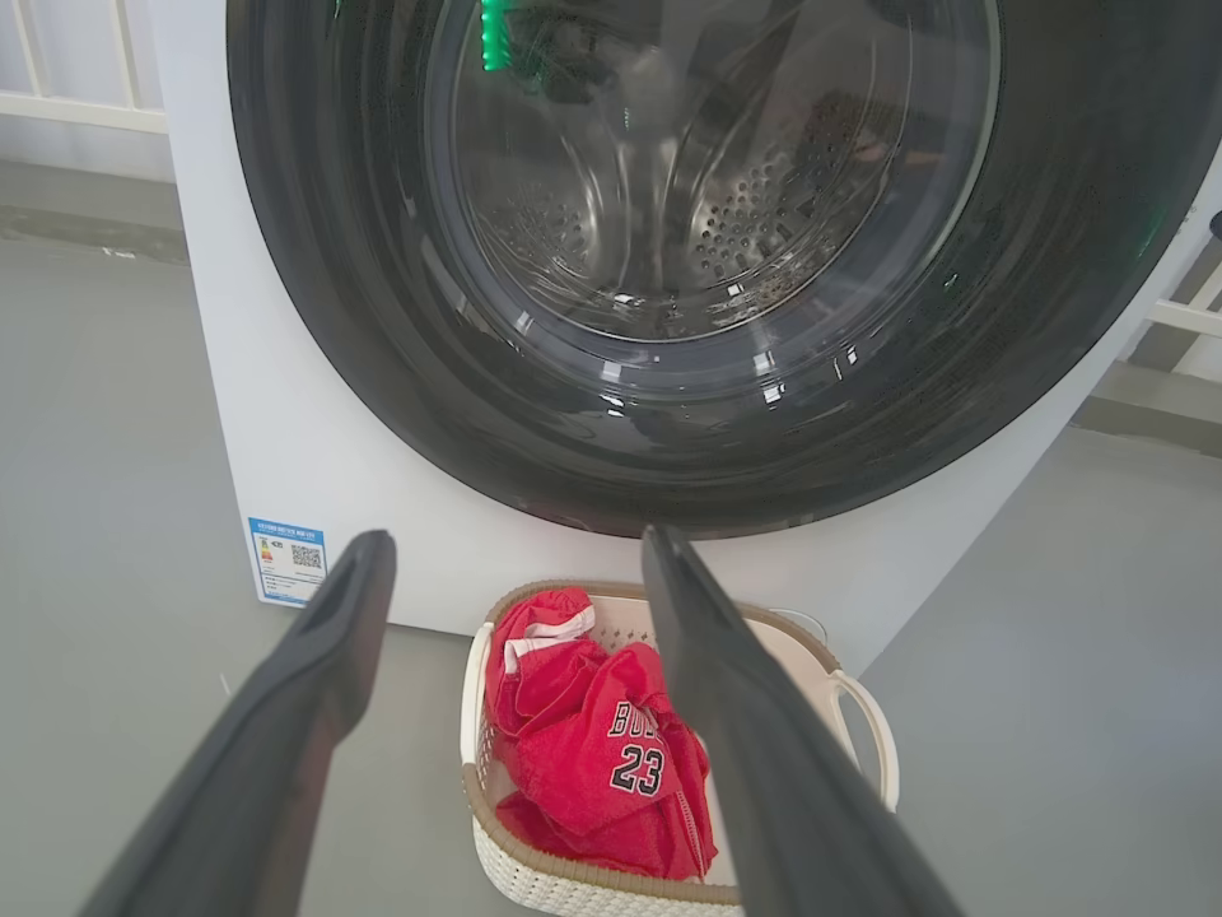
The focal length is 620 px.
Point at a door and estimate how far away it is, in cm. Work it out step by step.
Location: (339, 254)
Opposite edges: (275, 270), (1153, 270)
Apparent size = 1153 − 275 = 878 px
Actual size ≈ 49.6 cm
Distance = focal length × actual size / apparent size = 620 × 49.6 / 878 = 35.0 cm
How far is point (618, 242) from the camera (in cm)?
40.7
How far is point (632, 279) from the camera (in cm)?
41.9
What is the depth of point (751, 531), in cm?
45.4
